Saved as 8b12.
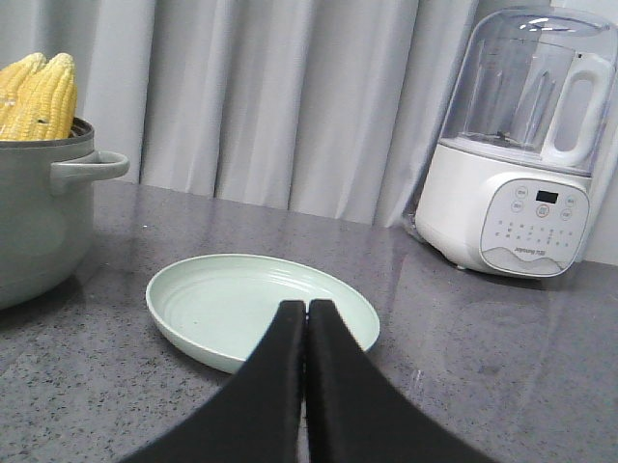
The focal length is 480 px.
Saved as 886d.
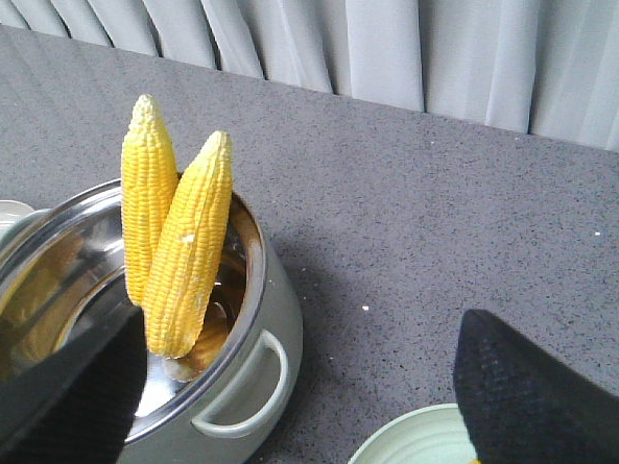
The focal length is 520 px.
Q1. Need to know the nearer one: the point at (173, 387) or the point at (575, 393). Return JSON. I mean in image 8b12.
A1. {"result": "point at (173, 387)"}

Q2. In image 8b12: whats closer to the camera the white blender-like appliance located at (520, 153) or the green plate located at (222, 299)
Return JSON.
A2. {"result": "green plate"}

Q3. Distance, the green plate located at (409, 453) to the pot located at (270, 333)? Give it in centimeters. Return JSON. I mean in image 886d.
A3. {"result_cm": 13.9}

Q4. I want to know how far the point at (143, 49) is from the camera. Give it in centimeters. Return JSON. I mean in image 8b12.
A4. {"result_cm": 73.4}

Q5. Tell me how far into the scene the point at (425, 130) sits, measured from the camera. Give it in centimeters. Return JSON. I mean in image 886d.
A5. {"result_cm": 62.1}

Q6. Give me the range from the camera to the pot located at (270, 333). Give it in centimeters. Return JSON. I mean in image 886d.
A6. {"result_cm": 35.4}

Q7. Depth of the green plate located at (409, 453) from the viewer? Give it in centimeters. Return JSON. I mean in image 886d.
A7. {"result_cm": 38.4}

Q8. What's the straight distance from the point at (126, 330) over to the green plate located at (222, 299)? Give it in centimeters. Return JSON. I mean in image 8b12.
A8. {"result_cm": 9.0}

